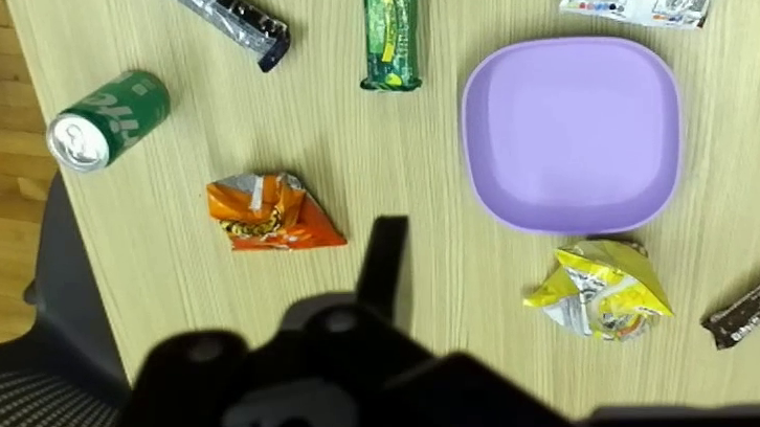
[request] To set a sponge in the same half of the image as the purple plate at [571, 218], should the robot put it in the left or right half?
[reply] right
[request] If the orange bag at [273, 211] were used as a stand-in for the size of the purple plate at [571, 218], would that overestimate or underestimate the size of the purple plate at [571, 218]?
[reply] underestimate
